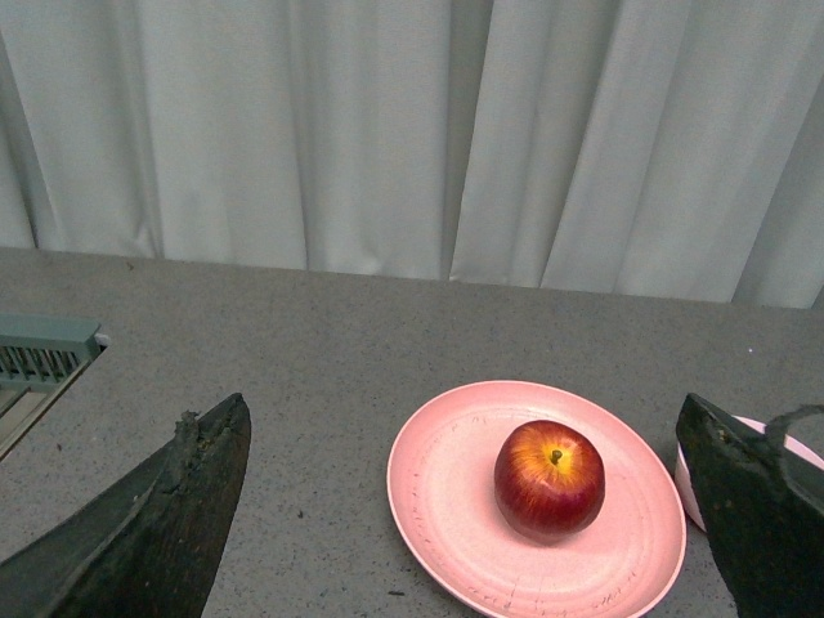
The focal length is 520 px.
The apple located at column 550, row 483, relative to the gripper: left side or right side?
To center on the apple located at column 550, row 483, the arm must translate right.
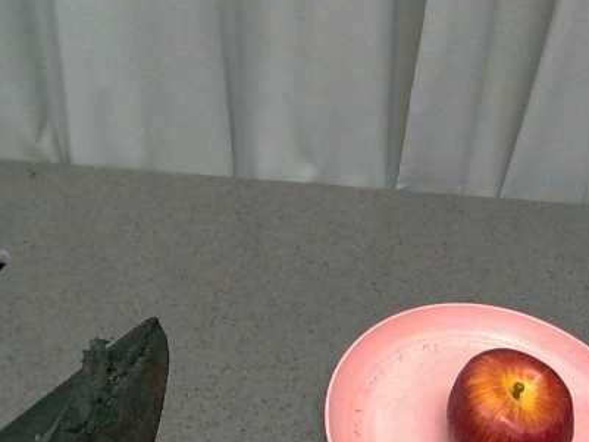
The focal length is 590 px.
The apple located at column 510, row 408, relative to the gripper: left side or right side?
To center on the apple located at column 510, row 408, the arm must translate right.
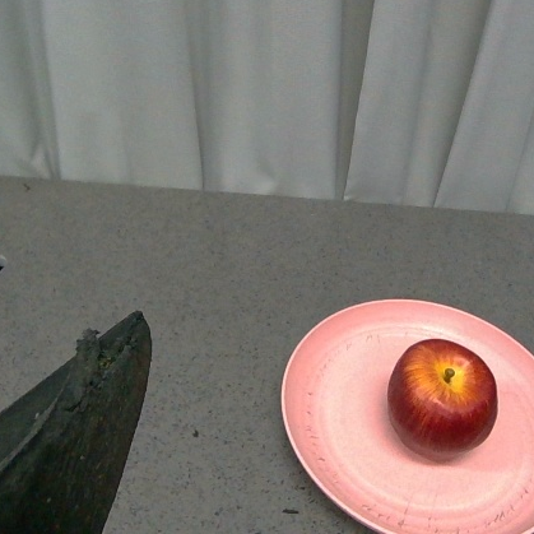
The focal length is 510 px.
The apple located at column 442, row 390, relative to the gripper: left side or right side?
To center on the apple located at column 442, row 390, the arm must translate right.
